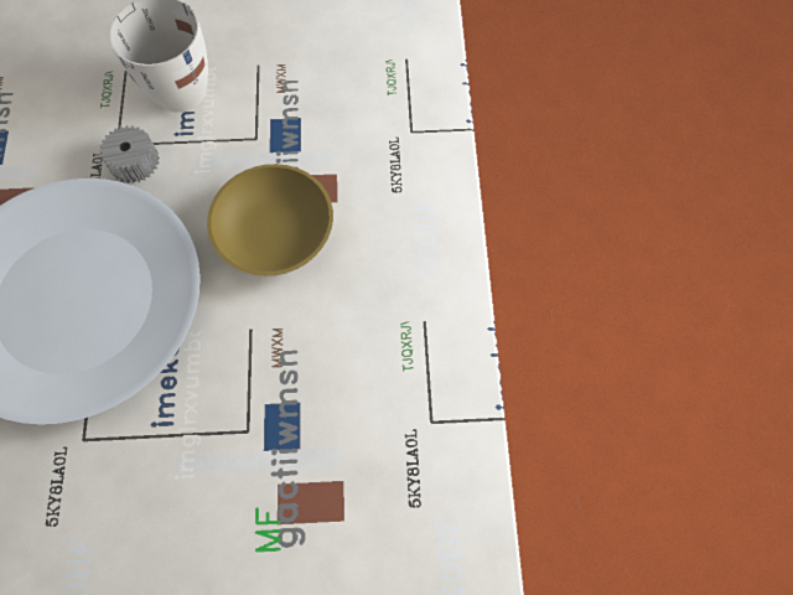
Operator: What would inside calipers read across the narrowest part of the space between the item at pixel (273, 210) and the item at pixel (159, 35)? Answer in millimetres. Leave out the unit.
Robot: 84
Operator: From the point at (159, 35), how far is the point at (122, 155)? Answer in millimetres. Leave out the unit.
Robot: 109
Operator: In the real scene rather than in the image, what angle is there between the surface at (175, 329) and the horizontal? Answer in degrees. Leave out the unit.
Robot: 20
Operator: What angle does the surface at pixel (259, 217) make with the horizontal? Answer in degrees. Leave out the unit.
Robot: 0
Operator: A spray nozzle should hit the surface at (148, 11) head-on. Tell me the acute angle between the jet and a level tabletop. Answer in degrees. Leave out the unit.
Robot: 2
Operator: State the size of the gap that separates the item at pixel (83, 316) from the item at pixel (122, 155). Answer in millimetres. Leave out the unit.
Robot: 7
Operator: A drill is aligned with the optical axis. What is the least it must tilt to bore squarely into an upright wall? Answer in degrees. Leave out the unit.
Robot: 68
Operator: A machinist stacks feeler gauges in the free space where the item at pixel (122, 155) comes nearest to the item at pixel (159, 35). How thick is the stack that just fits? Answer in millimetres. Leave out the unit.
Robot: 27
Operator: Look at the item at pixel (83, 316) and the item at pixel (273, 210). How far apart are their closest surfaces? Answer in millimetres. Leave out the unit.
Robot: 15
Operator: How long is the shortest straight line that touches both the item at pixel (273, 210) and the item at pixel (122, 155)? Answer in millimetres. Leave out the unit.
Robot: 67
